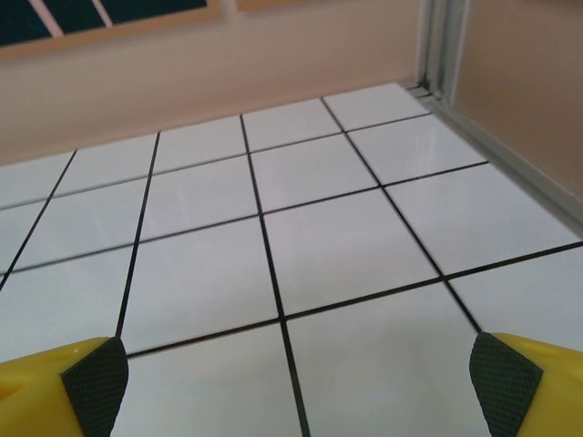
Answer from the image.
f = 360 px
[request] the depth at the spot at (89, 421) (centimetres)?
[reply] Somewhere near 7.8 cm.
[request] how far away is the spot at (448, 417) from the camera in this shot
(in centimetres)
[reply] Approximately 16.1 cm.
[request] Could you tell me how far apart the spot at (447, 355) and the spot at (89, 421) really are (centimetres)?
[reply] Estimated: 16.3 cm.
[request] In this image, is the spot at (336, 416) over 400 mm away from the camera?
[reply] nope
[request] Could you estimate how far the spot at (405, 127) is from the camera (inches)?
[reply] Around 14.3 in.
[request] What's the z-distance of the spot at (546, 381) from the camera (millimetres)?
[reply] 67 mm from the camera.
